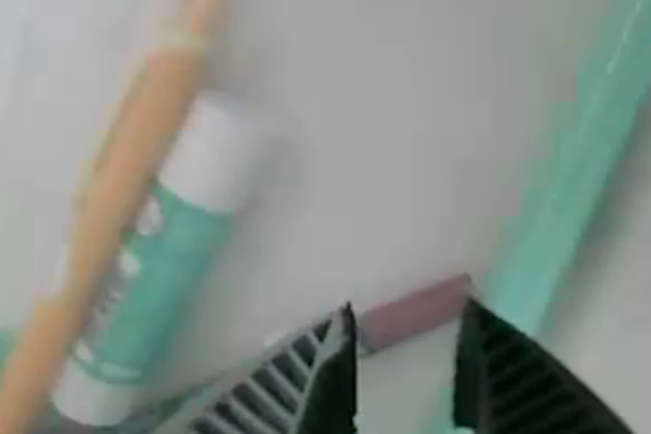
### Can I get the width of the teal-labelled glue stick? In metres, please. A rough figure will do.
about 0.02 metres

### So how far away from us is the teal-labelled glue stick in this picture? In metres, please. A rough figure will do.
about 0.20 metres

